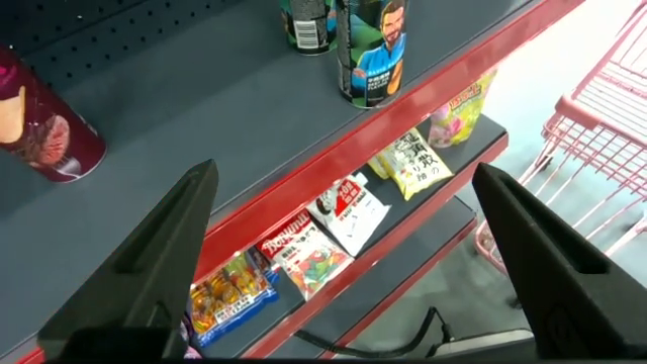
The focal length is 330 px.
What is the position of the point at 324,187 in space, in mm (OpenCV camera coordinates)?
(-1, -2, 334)

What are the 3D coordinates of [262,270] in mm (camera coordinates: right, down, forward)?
(-129, 164, 674)

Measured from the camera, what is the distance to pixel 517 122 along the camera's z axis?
146.0cm

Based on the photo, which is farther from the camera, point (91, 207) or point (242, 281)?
point (242, 281)

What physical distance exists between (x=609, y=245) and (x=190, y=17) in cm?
142.9

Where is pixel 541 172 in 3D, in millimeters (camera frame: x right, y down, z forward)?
(839, -69, 1284)

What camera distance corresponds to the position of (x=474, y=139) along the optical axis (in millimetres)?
815

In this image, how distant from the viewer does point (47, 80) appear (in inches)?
15.62

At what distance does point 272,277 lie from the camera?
0.671m

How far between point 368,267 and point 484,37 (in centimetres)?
49.4

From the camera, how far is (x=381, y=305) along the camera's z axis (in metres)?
1.035

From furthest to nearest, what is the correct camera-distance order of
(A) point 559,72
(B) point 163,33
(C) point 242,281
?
(A) point 559,72, (C) point 242,281, (B) point 163,33

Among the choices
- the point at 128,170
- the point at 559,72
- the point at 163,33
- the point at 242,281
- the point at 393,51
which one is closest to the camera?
the point at 393,51

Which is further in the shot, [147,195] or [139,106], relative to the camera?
[139,106]

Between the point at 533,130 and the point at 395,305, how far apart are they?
3.214 ft

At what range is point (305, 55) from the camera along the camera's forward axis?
0.392 metres

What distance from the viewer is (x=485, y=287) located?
44.42 inches

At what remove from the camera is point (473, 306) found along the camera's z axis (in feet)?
3.628

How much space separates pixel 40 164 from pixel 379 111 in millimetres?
327

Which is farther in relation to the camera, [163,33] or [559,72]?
[559,72]

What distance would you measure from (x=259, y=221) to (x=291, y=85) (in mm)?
160

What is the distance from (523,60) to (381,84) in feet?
5.675

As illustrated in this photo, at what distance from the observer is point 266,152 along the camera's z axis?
0.323 meters
